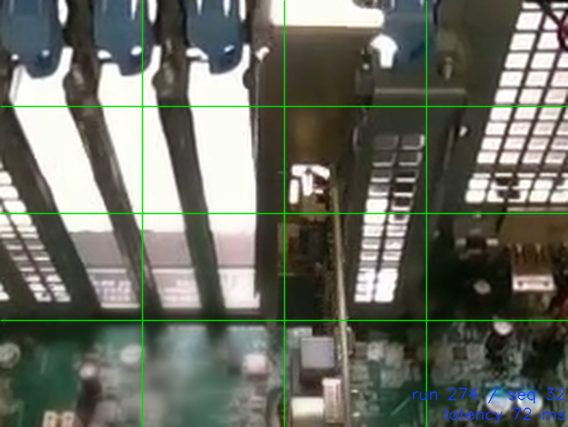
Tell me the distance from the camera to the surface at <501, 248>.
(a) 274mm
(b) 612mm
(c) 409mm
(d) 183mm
(a) 274mm
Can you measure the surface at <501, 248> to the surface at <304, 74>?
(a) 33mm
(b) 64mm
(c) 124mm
(c) 124mm
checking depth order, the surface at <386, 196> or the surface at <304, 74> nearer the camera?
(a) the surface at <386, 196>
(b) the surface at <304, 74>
(b) the surface at <304, 74>
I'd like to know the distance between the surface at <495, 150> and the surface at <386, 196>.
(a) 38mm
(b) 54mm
(a) 38mm
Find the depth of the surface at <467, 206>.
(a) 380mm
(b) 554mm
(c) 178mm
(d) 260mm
(d) 260mm
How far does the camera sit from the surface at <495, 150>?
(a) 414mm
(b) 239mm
(b) 239mm
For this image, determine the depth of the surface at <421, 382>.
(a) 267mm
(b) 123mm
(a) 267mm
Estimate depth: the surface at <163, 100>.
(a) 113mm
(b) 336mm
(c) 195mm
(c) 195mm
